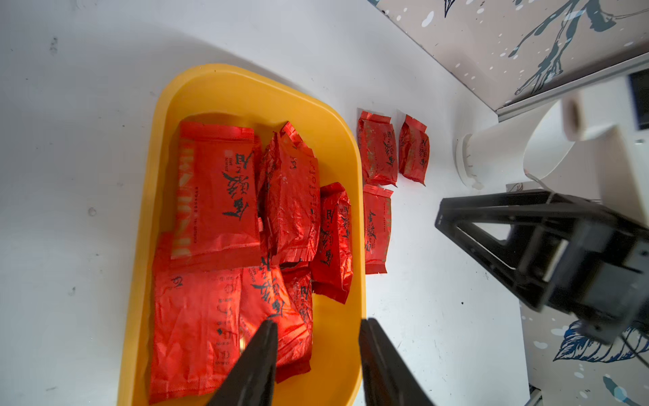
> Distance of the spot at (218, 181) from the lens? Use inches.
About 6.3 inches
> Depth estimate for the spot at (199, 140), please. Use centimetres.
About 17.0 centimetres
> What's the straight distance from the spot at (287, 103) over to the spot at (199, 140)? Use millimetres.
About 75 millimetres
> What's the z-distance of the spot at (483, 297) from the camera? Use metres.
About 0.480 metres
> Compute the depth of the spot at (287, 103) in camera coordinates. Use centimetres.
About 19.4 centimetres
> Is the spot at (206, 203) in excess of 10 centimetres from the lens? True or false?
True
